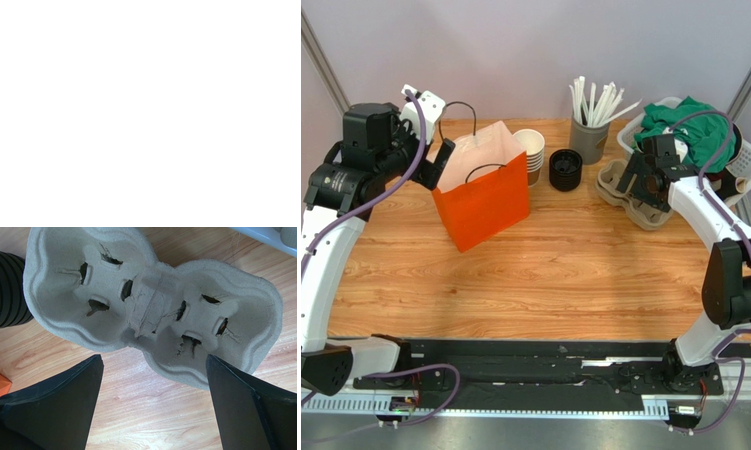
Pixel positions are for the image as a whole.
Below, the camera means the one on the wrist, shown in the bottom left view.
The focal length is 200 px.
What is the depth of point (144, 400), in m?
0.28
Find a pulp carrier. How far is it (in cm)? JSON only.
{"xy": [154, 315], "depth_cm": 15.7}
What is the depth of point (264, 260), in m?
0.21
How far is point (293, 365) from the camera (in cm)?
23.2
